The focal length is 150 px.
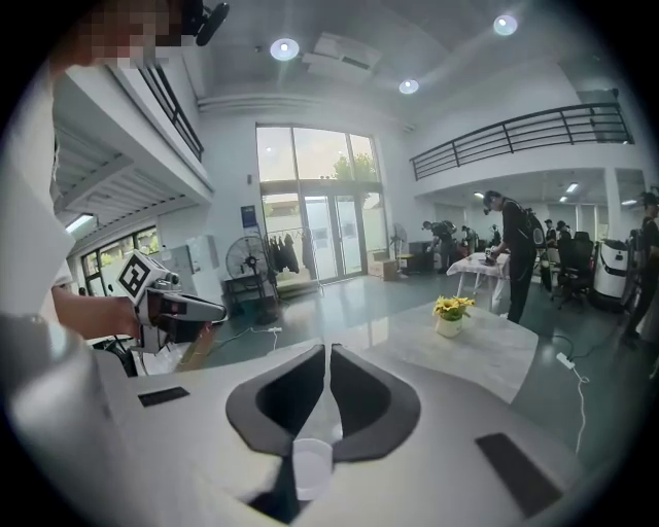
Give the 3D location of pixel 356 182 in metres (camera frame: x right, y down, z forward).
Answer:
(0.774, -2.427, 4.160)

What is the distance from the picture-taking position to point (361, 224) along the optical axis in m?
4.386

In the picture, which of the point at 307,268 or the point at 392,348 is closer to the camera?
the point at 392,348

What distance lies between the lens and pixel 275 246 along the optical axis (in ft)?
10.390

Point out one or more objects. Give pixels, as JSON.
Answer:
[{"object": "plate", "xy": [311, 466]}]

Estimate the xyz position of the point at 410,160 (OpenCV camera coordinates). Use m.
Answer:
(2.825, -3.731, 4.464)

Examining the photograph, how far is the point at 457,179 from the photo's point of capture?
3.186 meters

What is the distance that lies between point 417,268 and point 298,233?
3486 mm

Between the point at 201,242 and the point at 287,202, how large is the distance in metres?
2.082

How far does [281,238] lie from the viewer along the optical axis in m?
3.272

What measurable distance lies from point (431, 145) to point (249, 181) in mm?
5391

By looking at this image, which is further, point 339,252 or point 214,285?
point 339,252

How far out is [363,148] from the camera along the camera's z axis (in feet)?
13.476

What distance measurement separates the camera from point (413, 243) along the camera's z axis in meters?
4.367

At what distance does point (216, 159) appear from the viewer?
2.480 metres

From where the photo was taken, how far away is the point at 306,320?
2.441m

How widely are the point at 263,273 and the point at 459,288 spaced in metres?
3.331

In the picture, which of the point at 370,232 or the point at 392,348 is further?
the point at 370,232
